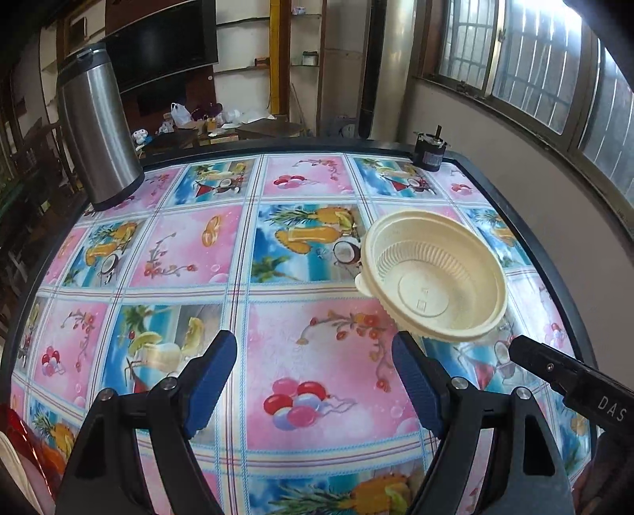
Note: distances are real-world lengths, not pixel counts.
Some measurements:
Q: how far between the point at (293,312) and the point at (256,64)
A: 214.1 centimetres
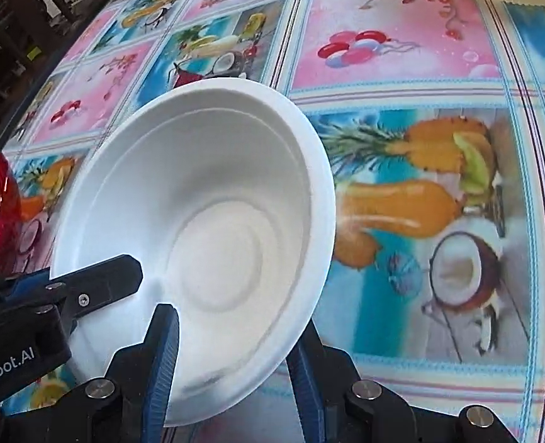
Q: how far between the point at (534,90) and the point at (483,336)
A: 13.0 centimetres
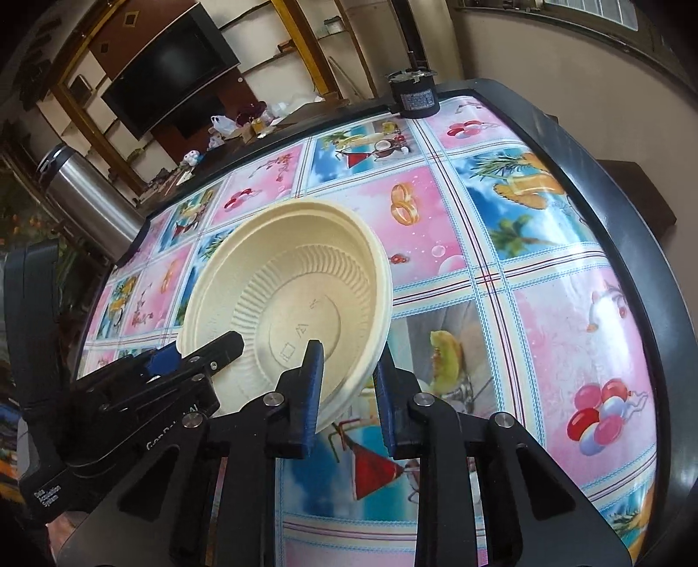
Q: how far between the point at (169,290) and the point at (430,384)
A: 30.0 centimetres
